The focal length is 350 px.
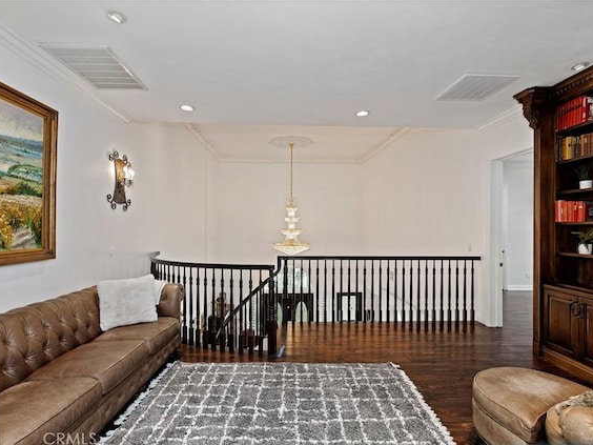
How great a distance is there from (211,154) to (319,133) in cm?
311

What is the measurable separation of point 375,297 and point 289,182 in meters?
3.79

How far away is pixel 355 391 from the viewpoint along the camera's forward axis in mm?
3061

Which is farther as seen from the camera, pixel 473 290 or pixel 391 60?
pixel 473 290

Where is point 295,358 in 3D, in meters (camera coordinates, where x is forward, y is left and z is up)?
(3.88, 0.01, -1.49)

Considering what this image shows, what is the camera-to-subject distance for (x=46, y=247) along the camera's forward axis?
3.07 m

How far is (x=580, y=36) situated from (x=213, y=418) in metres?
4.00

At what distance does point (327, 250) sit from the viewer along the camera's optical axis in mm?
9842

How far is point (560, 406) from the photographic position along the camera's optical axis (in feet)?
6.18

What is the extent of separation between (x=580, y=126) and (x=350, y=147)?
16.7ft

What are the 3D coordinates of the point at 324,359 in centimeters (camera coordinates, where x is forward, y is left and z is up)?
(386, -30, -149)

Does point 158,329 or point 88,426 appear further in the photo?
point 158,329

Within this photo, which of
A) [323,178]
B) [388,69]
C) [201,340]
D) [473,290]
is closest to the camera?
[388,69]

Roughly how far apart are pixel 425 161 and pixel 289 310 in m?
3.79

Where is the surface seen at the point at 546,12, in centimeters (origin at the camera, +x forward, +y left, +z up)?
(238, -167, 141)

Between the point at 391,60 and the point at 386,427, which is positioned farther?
the point at 391,60

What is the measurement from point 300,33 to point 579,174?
3271mm

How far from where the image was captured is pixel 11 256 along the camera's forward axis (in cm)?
265

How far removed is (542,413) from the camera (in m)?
1.98

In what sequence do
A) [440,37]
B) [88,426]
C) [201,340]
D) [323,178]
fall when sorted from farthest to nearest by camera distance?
[323,178] > [201,340] > [440,37] > [88,426]

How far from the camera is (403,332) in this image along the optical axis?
4868 mm

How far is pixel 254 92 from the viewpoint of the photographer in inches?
147

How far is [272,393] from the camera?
3.01 m
